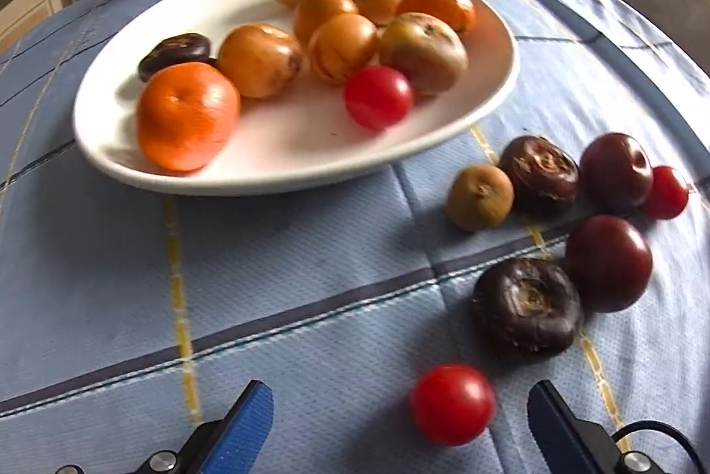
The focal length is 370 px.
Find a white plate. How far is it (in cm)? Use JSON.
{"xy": [296, 174], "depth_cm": 11.4}
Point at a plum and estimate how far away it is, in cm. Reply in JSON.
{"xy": [609, 261], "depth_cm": 12.6}
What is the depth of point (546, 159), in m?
0.15
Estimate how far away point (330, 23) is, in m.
0.15
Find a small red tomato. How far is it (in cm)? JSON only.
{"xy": [452, 403], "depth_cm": 10.8}
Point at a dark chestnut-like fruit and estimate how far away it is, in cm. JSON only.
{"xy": [527, 306], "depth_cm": 12.5}
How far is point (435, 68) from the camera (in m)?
0.15
